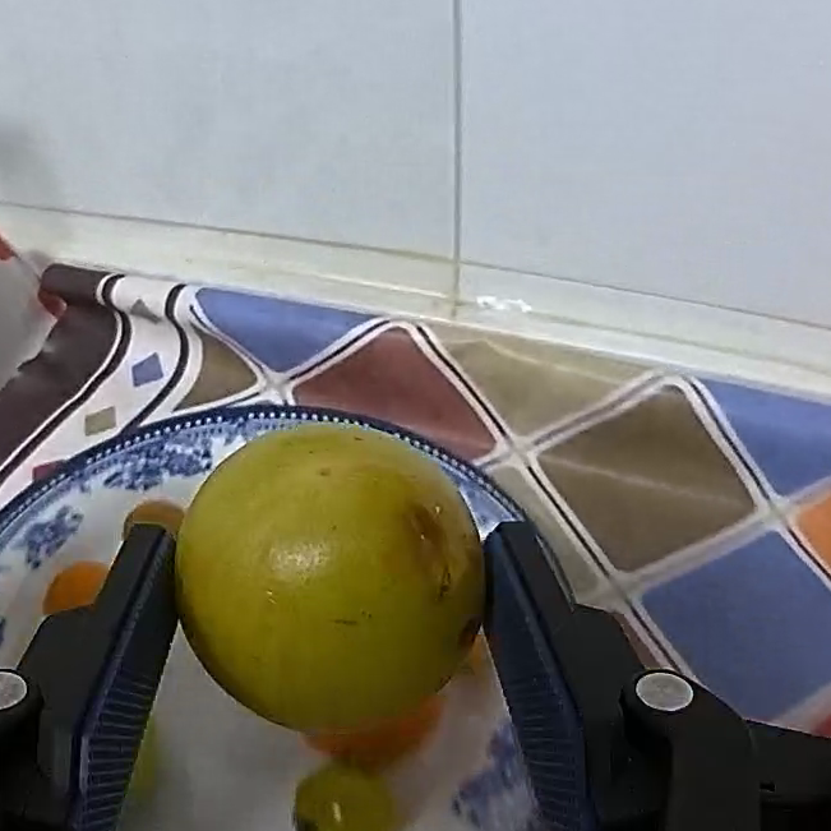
Give me the width of the big yellow-green fruit seen at (328,553), please.
1.7 inches
